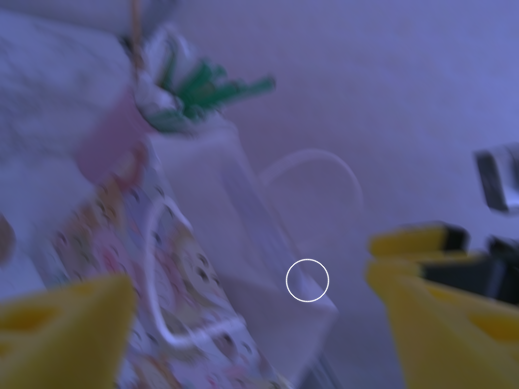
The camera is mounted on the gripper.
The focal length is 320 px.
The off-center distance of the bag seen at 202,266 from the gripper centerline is 4.2 cm left.
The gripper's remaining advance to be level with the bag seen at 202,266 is 9.8 cm.
